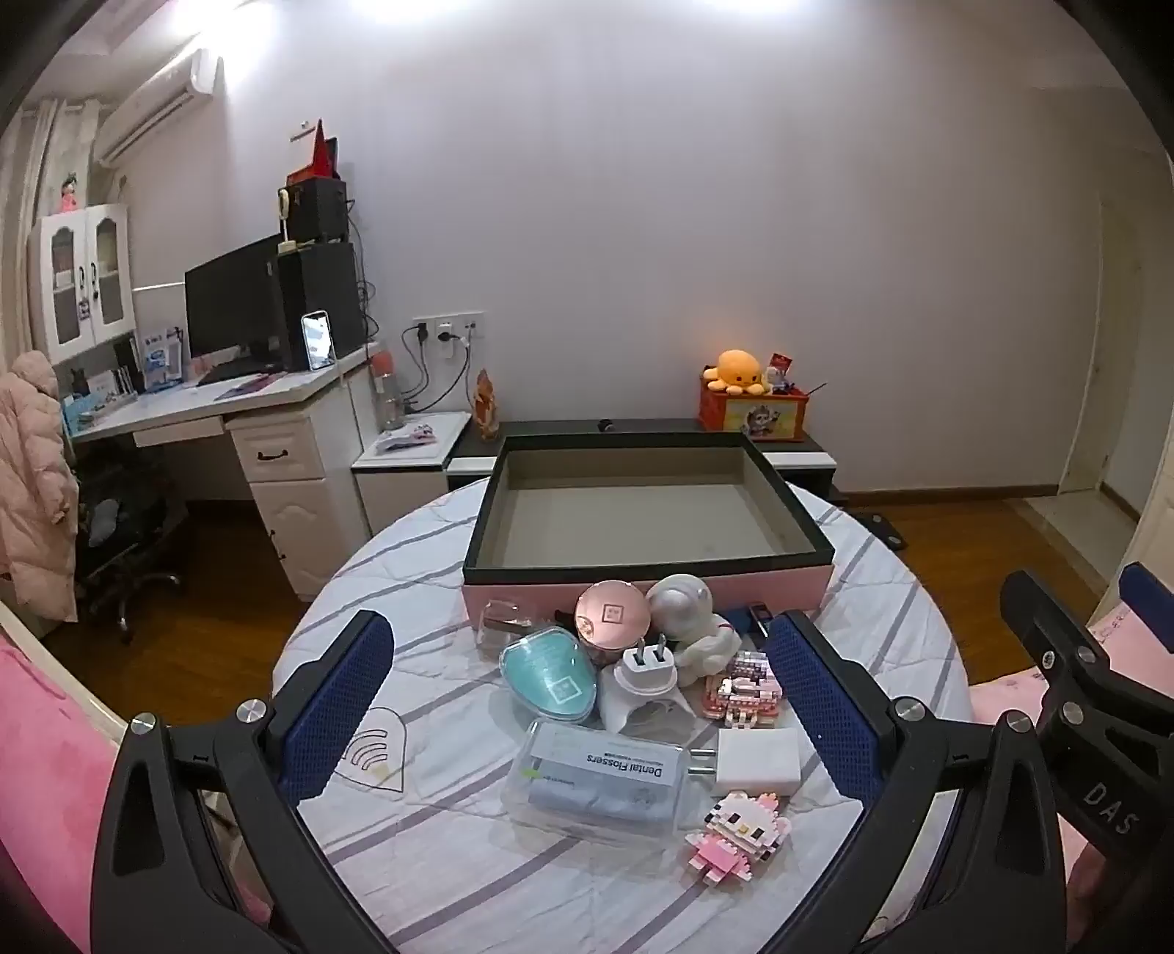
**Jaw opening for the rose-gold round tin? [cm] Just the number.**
4.6

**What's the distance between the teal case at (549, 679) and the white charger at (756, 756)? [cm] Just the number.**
13.2

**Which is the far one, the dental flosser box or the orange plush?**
orange plush

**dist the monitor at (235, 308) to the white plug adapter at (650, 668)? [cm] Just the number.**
172.0

